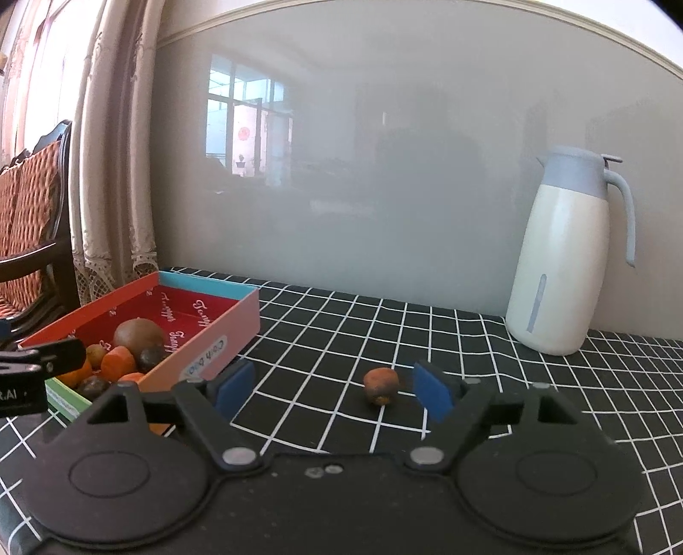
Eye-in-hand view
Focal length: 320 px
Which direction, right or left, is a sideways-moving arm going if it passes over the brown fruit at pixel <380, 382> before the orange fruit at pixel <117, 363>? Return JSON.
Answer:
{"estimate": "left"}
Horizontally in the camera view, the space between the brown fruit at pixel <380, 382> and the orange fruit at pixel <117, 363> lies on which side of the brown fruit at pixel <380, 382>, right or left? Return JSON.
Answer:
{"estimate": "left"}
